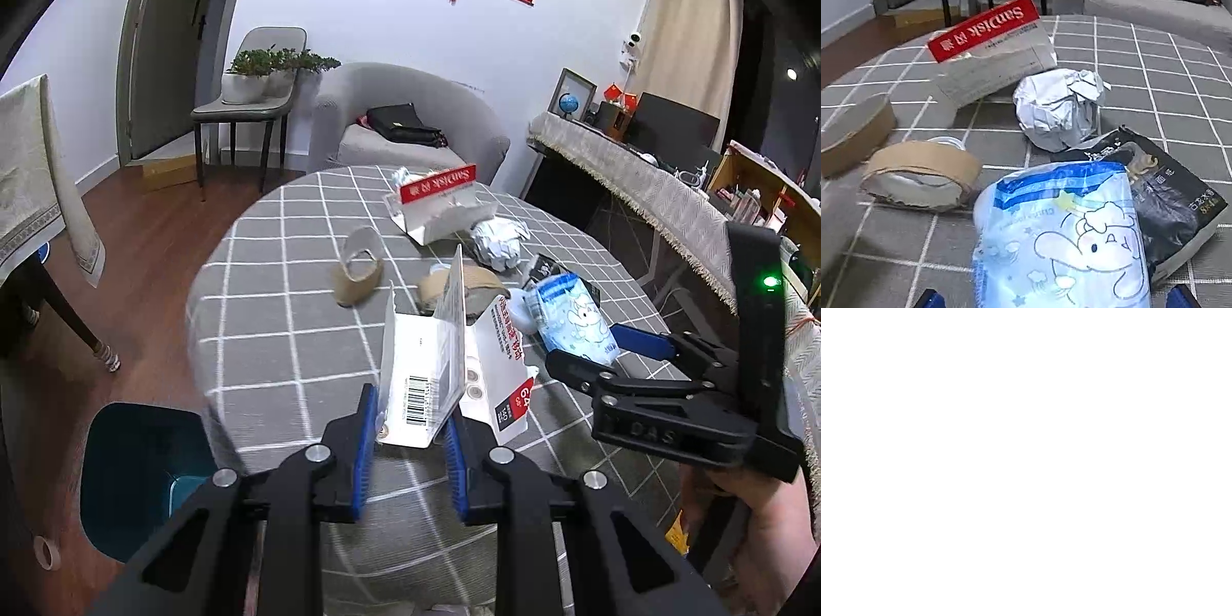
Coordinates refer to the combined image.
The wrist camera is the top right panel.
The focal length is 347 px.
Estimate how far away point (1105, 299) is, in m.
0.113
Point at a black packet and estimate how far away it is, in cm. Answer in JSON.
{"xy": [1169, 189], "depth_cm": 14.5}
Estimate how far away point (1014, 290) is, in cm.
11.9
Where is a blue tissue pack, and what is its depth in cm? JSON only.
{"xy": [1064, 262], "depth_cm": 12.3}
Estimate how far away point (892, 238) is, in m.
0.155
